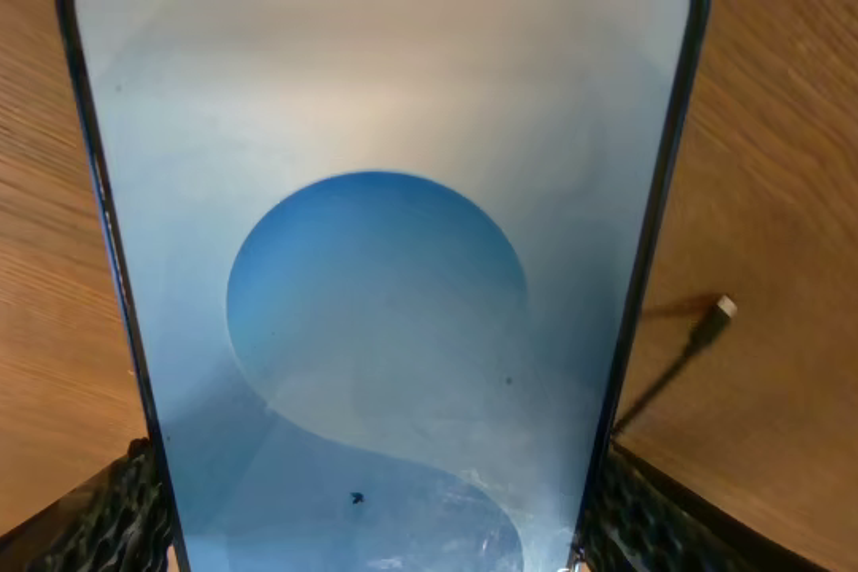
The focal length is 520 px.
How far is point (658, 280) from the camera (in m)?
0.230
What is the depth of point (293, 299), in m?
0.076
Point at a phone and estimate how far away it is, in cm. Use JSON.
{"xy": [383, 164], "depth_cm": 6.9}
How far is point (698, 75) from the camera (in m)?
0.184
